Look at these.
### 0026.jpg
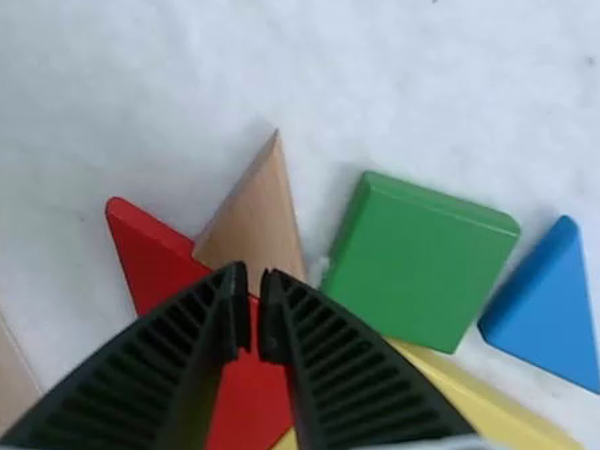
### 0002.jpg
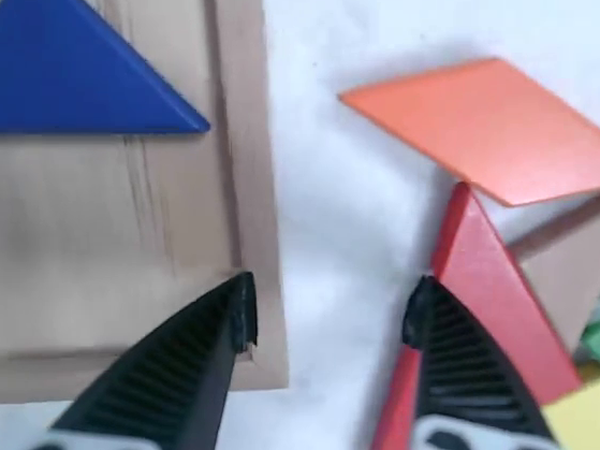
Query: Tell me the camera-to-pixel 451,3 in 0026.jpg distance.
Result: 11.9 cm
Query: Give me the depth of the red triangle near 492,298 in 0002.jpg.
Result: 12.7 cm
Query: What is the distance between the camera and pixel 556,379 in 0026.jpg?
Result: 16.2 cm
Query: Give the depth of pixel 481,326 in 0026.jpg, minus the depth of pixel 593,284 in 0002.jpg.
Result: 2.3 cm
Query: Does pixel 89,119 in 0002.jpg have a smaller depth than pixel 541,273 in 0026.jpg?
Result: Yep
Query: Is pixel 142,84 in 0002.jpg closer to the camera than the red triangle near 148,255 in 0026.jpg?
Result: Yep
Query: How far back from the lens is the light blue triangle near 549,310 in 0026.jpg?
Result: 14.0 cm
